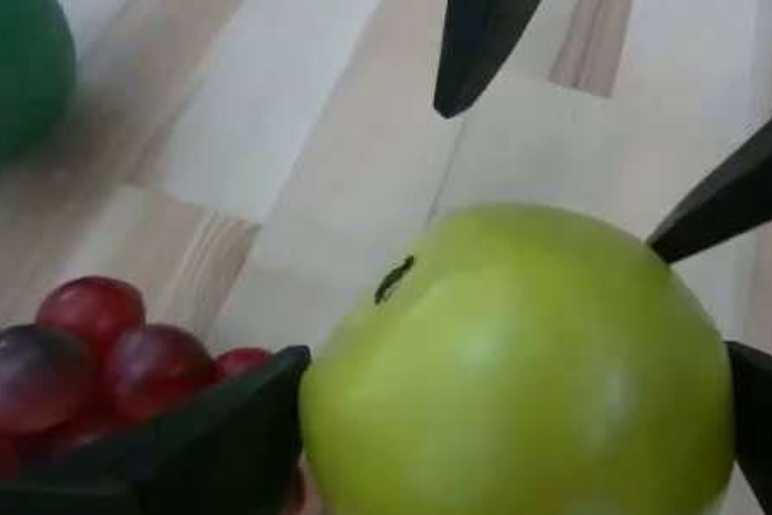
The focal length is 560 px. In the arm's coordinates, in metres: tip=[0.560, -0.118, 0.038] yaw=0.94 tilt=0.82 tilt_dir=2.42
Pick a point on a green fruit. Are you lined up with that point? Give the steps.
Green fruit: pixel (517, 385)
Spot straight below the gripper: (510, 370)
Gap right in the image ~ -0.006 m
Gap up in the image ~ -0.012 m
Image right, in the arm's axes = (cos(yaw), sin(yaw)) = (cos(0.94), sin(0.94)) = (0.590, 0.808)
Image up, in the arm's axes = (-sin(yaw), cos(yaw)) = (-0.808, 0.590)
Move = gap right * image right + gap up * image up = -0.006 * (0.590, 0.808) + (-0.012) * (-0.808, 0.590) = (0.006, -0.012) m
Target = tip + move = (0.560, -0.118) + (0.006, -0.012) = (0.566, -0.130) m
Length of the move = sqrt(0.006**2 + (-0.012)**2) = 0.013 m
Lined up (within 0.02 m)? 0.013 < 0.02, so yes
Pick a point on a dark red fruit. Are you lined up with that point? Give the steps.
Dark red fruit: pixel (26, 373)
Spot straight below the gripper: (510, 370)
Gap right in the image ~ -0.082 m
Gap up in the image ~ -0.007 m
Image right, in the arm's axes = (cos(yaw), sin(yaw)) = (cos(0.94), sin(0.94)) = (0.590, 0.808)
Image up, in the arm's axes = (-sin(yaw), cos(yaw)) = (-0.808, 0.590)
Move = gap right * image right + gap up * image up = -0.082 * (0.590, 0.808) + (-0.007) * (-0.808, 0.590) = (-0.043, -0.070) m
Target = tip + move = (0.560, -0.118) + (-0.043, -0.070) = (0.517, -0.188) m
Length of the move = sqrt((-0.043)**2 + (-0.070)**2) = 0.082 m
Lined up (within 0.02 m)? 0.082 >= 0.02, so no
